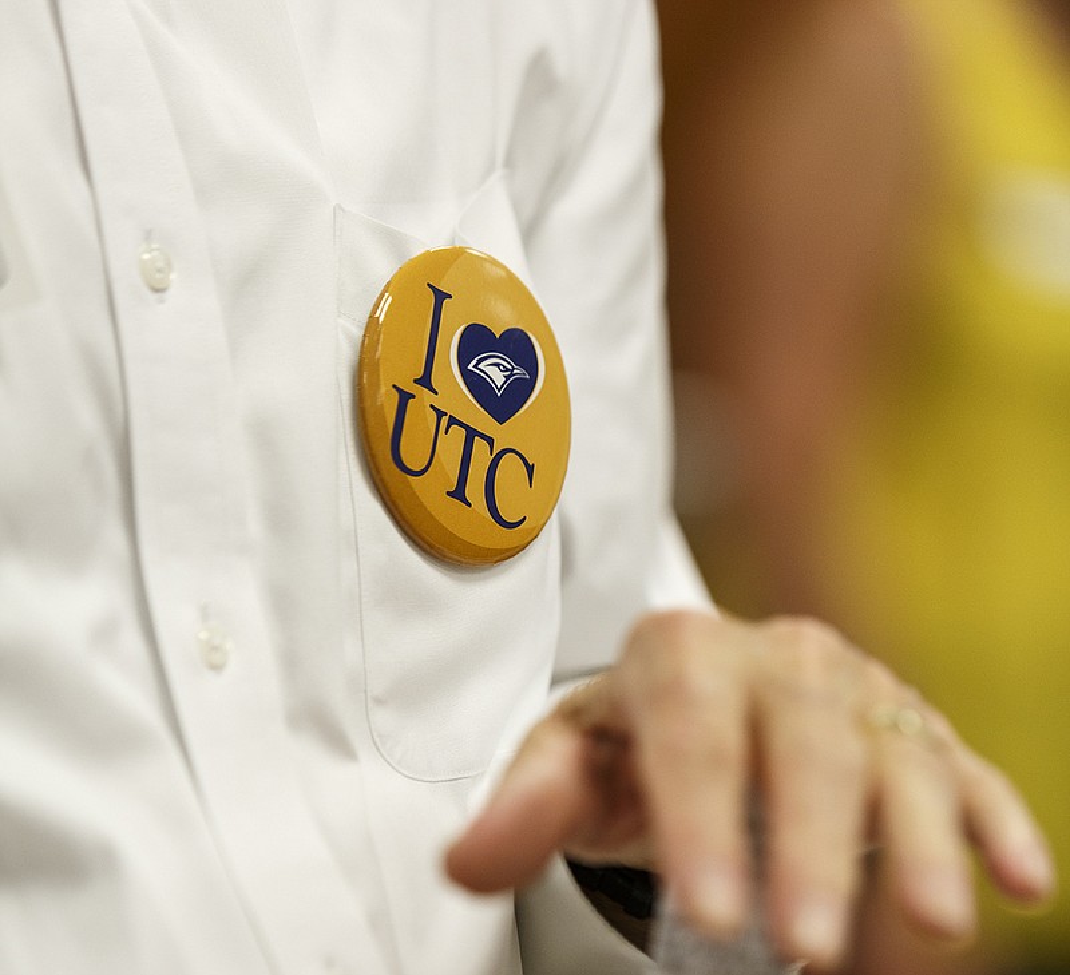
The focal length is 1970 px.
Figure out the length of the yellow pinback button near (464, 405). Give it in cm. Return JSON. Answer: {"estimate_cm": 7.5}
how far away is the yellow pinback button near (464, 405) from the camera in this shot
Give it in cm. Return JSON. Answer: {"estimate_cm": 46.3}
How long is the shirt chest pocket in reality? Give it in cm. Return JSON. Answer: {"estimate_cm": 13.0}
